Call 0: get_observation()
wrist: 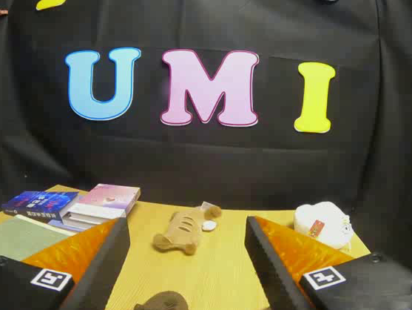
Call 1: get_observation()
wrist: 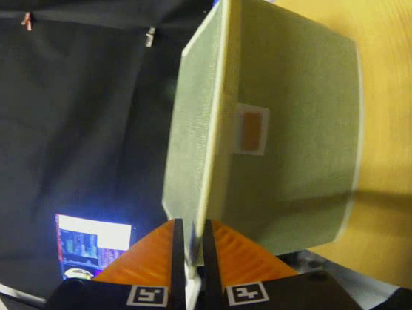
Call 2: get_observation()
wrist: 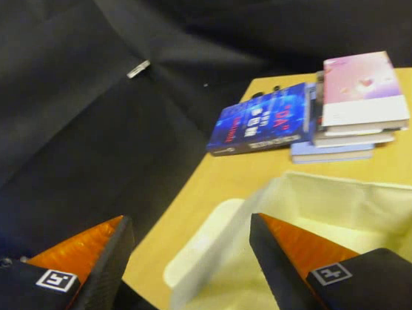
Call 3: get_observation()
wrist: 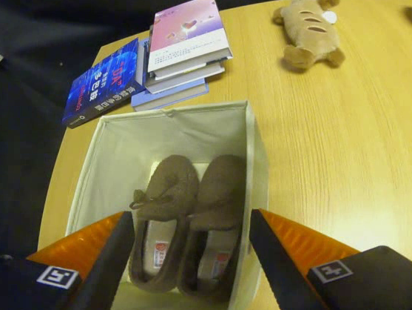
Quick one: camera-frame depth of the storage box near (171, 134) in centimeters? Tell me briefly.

The depth is 30.3 cm.

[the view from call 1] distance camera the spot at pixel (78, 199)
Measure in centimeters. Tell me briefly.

Depth: 98.6 cm.

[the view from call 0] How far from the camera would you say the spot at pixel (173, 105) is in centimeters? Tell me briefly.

I'd say 86.4 cm.

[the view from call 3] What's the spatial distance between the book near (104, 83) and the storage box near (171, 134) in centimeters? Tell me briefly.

Looks like 30.5 cm.

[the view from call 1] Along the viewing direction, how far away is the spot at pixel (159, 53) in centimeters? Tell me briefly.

Its depth is about 105.3 cm.

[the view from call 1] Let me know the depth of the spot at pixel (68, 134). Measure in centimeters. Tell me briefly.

Its depth is about 96.2 cm.

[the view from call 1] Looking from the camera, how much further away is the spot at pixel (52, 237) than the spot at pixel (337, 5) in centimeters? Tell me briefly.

71.2 cm farther.

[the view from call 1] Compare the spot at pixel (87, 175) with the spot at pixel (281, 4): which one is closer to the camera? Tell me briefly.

The spot at pixel (281, 4).

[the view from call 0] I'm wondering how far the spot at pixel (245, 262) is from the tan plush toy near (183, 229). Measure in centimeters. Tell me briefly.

Looks like 19.1 cm.

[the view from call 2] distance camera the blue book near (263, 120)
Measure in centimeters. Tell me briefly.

Roughly 53.8 cm.

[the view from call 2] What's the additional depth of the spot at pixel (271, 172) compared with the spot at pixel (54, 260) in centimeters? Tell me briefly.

By about 41.6 cm.

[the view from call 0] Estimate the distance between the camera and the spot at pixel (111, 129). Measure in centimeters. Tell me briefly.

I'd estimate 90.3 cm.

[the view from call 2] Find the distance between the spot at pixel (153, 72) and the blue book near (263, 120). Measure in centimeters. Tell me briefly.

60.8 cm or so.

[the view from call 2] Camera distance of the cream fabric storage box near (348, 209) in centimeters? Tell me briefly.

It's about 27.1 cm away.

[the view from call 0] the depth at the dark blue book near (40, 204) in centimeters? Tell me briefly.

Roughly 64.3 cm from the viewpoint.

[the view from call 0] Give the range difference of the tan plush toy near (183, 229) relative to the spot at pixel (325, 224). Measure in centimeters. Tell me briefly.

Around 8.3 cm deeper.

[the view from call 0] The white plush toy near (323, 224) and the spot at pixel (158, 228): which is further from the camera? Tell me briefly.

That would be the spot at pixel (158, 228).

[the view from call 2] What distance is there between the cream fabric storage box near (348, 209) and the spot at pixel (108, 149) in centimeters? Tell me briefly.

roughly 80.1 cm

